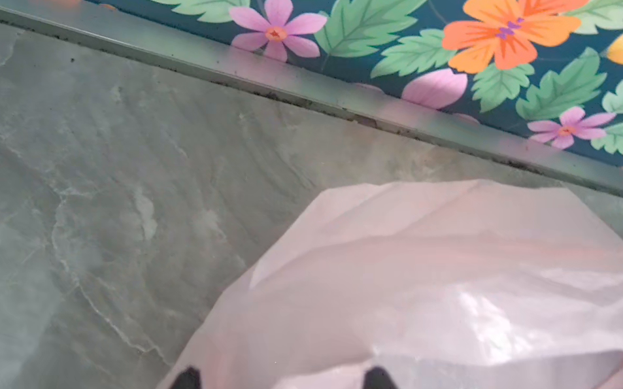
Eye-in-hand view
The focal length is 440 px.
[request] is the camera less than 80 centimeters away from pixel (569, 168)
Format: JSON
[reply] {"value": true}
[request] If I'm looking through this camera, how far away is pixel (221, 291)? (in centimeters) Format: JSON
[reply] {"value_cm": 22.0}
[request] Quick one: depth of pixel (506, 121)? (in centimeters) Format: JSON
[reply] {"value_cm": 34.8}
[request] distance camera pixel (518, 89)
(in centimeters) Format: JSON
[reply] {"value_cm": 31.0}
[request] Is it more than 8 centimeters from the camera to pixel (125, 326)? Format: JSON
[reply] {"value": true}
